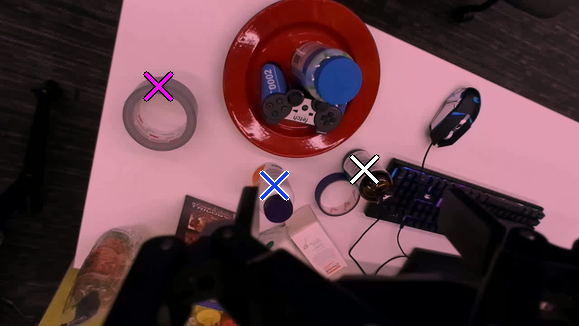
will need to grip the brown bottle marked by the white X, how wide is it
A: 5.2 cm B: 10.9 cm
A

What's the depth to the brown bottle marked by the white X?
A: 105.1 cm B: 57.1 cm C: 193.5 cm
B

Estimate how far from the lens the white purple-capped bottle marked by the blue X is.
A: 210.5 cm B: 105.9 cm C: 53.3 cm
C

